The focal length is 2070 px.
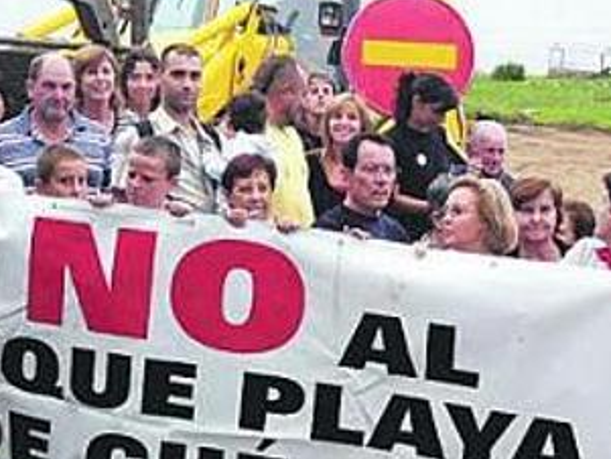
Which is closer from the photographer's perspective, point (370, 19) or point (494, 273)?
point (494, 273)

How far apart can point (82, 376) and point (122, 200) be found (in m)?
0.69

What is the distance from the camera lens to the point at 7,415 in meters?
8.02

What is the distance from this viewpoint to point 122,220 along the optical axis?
25.6 feet

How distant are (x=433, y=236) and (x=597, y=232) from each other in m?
0.74

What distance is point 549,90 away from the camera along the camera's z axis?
3715 cm

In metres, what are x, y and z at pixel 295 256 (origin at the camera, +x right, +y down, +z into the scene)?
(-0.04, 0.10, 7.54)

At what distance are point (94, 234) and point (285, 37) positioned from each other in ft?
23.1

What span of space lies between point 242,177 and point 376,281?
29.9 inches

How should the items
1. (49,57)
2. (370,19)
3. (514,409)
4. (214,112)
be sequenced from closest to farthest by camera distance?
(514,409) → (49,57) → (370,19) → (214,112)

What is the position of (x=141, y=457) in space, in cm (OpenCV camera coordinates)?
(-61, 85, 776)

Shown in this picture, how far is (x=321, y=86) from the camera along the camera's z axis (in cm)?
1007

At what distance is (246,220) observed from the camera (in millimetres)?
7630

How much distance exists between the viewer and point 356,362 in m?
7.44

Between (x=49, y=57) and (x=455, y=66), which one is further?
(x=455, y=66)

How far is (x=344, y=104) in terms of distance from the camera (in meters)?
9.05

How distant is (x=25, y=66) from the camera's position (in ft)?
38.9

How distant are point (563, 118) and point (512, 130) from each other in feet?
6.58

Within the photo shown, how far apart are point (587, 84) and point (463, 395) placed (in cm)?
3211

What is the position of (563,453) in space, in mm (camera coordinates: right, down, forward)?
(882, 766, 7103)

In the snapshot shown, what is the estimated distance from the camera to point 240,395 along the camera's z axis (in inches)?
300

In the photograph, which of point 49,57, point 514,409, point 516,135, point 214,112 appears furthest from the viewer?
point 516,135

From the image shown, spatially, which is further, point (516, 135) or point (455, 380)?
point (516, 135)
